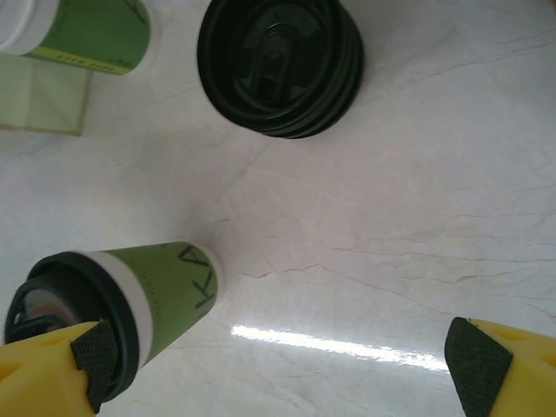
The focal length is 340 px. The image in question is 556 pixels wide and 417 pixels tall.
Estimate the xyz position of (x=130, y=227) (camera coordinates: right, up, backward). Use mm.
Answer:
(-136, -17, -324)

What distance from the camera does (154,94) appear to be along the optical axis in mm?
298

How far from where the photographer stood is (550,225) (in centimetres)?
19.0

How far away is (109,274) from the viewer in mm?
189

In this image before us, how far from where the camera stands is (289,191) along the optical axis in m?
0.253

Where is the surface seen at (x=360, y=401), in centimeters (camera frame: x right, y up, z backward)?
(6.2, -13.9, -24.5)

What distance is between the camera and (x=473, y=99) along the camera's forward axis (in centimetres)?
19.9

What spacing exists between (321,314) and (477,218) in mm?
123

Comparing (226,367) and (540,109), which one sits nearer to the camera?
(540,109)

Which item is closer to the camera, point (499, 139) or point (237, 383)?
point (499, 139)

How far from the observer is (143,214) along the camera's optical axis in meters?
0.316

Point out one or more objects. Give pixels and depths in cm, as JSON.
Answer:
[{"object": "coffee", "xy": [130, 304], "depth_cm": 18.8}]

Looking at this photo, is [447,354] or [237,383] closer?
[447,354]

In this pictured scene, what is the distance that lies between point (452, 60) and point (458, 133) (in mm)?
43

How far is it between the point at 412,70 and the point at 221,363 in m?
0.269

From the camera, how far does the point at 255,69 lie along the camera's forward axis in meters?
0.206

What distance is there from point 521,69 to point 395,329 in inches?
6.85

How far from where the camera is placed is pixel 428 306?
0.723 feet
